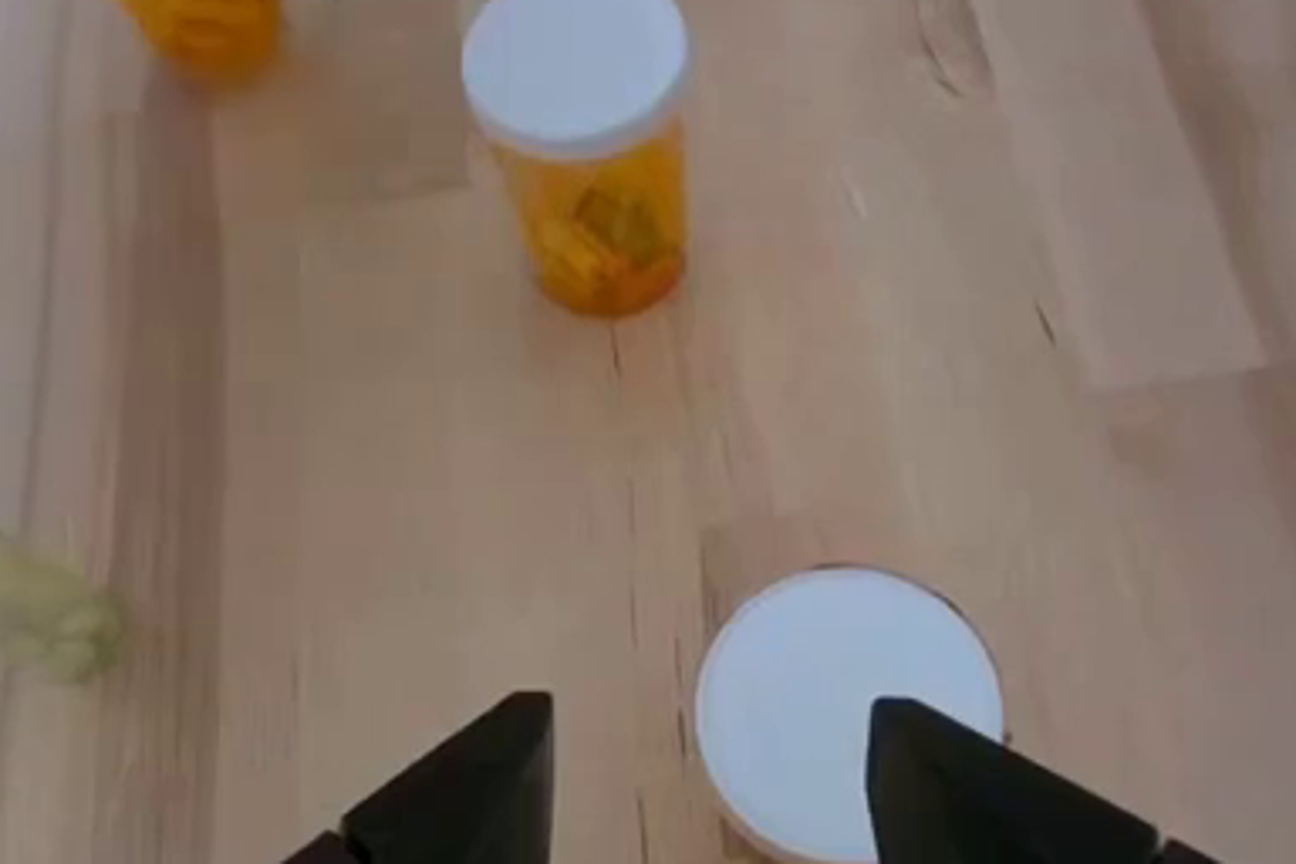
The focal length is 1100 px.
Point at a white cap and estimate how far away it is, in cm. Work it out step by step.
Position in the image: (575, 52)
Endpoints: (464, 62), (686, 62)
Apparent size = 686 - 464 = 222 px
True size ≈ 4.4 cm
Distance = focal length · true size / apparent size = 1100 · 4.4 / 222 = 21.8 cm
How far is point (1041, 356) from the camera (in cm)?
25.3
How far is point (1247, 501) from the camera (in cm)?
23.6
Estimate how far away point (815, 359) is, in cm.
25.8
